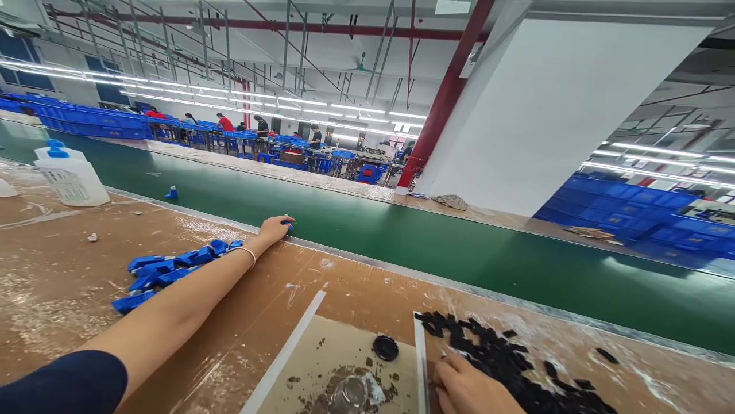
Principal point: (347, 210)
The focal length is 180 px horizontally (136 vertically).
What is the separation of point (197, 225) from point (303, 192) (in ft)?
1.78

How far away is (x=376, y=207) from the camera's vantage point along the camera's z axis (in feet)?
3.68

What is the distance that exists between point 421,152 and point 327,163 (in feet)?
13.42

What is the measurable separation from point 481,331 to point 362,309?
208 mm

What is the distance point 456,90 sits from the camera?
160.7 cm

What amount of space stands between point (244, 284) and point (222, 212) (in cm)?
54.5

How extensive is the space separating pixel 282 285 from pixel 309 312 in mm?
81

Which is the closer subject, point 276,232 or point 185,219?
point 276,232

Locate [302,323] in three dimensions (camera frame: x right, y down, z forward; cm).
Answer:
(-6.8, 22.9, 28.0)

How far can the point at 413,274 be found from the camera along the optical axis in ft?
1.42

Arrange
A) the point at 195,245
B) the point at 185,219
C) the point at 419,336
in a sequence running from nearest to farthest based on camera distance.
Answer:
the point at 419,336 < the point at 195,245 < the point at 185,219

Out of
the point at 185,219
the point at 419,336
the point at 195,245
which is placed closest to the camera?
the point at 419,336

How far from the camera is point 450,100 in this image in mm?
1585

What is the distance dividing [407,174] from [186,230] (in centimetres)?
188.3

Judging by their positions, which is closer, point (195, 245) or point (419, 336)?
point (419, 336)

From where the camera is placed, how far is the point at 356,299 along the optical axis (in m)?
0.34

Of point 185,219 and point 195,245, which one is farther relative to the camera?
point 185,219

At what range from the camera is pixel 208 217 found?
558mm

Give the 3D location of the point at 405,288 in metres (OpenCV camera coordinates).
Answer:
(0.123, 0.215, 0.384)

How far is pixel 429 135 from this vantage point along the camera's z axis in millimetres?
1732

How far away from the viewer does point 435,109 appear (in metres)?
1.54

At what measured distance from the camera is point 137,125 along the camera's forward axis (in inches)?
70.04

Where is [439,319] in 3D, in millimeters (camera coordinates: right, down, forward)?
(163, 252, 320)
